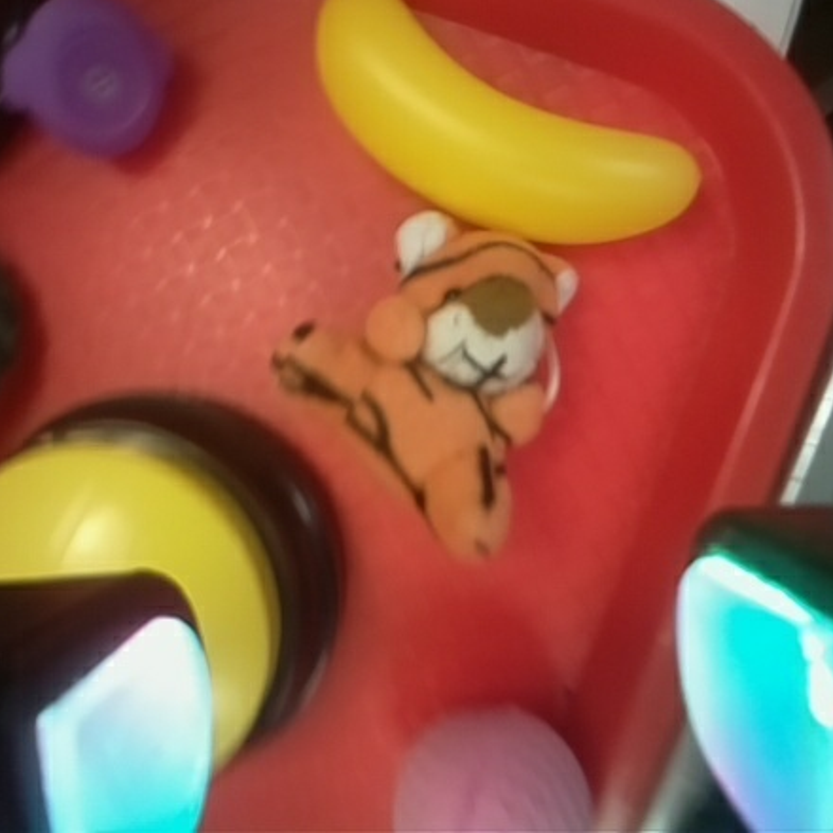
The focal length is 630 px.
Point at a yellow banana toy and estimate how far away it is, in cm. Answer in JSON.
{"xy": [529, 171], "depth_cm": 12.2}
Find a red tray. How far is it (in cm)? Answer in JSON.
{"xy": [167, 264], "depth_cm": 14.6}
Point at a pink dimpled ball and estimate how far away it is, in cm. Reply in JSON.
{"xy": [491, 771], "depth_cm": 11.9}
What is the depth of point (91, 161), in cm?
14.6
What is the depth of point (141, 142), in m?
0.14
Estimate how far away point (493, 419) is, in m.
0.12
